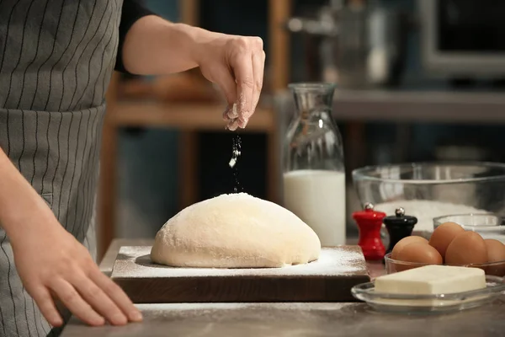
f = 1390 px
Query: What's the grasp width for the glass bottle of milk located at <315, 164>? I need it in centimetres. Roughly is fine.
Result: 9 cm
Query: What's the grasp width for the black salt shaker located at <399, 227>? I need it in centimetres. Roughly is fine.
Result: 4 cm
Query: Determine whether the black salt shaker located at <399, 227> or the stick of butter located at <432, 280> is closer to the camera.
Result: the stick of butter
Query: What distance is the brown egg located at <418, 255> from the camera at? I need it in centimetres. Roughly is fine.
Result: 180 cm
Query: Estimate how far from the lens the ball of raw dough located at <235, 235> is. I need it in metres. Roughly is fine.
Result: 1.79 m
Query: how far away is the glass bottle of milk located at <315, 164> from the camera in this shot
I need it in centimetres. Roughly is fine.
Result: 207 cm
